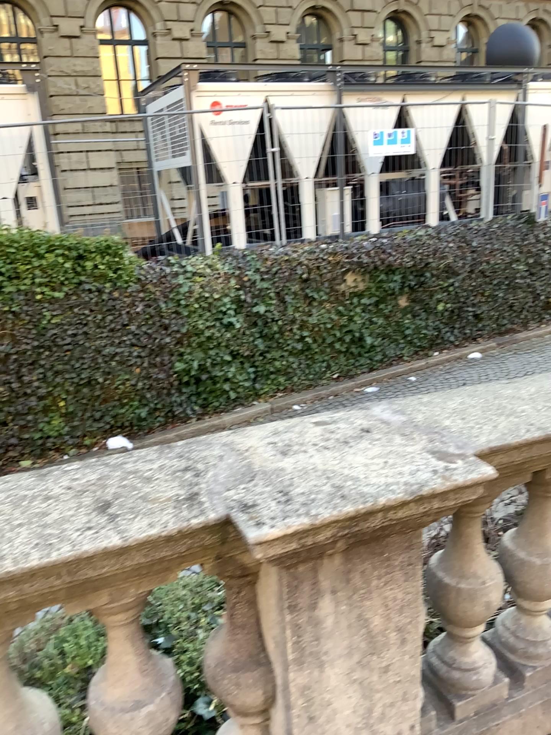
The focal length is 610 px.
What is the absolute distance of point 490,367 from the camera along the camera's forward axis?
1.82 m

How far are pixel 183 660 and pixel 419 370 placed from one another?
1.29 metres

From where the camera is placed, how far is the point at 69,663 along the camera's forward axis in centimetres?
224

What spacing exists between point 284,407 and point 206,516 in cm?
55

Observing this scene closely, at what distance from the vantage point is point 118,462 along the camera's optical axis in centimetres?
123

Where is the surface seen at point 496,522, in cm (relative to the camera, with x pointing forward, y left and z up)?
(183, -67, -49)

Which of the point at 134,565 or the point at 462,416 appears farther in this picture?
the point at 462,416

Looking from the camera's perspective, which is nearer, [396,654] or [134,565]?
[134,565]

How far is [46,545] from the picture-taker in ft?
3.16

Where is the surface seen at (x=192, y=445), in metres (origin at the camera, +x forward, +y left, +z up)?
(1.31, 0.18, -0.18)

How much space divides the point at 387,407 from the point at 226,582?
56 centimetres

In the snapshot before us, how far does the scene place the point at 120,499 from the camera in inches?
42.4

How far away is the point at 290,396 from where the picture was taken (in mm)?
1658

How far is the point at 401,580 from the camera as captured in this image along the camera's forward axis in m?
1.32

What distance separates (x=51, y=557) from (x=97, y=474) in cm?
24

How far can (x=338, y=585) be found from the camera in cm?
124

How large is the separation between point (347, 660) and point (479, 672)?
59cm

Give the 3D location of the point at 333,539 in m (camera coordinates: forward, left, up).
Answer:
(1.16, -0.11, -0.34)

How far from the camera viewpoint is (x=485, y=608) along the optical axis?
1.67 m

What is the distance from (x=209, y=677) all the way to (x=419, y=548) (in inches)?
21.2
